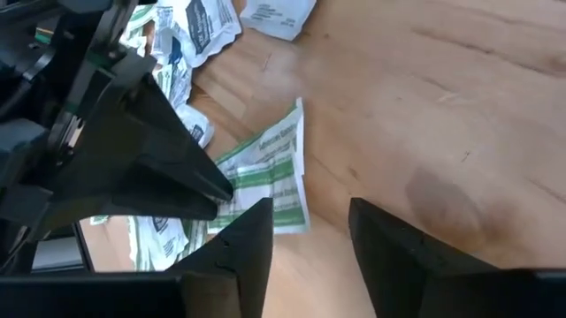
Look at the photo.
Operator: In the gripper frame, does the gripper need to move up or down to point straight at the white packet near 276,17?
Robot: up
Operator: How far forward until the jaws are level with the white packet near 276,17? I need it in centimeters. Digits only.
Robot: 6.3
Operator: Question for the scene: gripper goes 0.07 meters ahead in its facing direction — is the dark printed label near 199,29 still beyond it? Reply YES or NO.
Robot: YES
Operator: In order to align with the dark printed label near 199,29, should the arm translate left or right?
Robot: left
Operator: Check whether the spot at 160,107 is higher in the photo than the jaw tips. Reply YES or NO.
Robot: YES
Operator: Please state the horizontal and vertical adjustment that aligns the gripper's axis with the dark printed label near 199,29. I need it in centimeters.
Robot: left 6.9 / up 7.0
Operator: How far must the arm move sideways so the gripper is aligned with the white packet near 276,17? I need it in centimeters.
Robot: left 1.7
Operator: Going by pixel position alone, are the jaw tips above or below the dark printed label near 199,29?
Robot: below
